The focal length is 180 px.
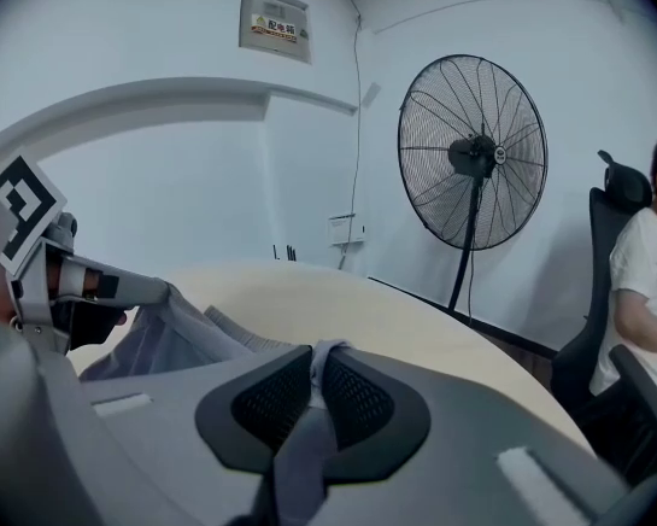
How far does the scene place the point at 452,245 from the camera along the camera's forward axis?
661 mm

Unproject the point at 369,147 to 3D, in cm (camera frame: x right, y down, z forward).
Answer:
(30.4, -83.3, 116.8)

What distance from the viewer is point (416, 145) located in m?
0.51

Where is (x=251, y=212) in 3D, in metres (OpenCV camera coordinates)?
(-0.433, -0.281, 0.947)

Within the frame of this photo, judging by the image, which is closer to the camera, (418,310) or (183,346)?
(183,346)

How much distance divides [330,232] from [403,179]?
2.456 ft

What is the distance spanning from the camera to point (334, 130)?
1.02m

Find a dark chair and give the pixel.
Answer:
(603, 257)

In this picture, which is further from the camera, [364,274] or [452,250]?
[364,274]

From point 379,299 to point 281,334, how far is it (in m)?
0.15

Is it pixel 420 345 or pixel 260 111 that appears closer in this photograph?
pixel 420 345

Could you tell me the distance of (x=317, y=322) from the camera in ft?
0.76

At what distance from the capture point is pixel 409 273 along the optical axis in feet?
4.28

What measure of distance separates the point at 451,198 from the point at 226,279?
814 millimetres

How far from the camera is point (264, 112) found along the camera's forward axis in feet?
2.57

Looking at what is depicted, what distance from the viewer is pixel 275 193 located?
960mm

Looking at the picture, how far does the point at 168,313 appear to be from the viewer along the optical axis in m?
0.15

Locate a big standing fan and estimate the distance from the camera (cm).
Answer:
(471, 155), 51.8 cm

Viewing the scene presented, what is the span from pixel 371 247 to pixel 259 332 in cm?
135.2
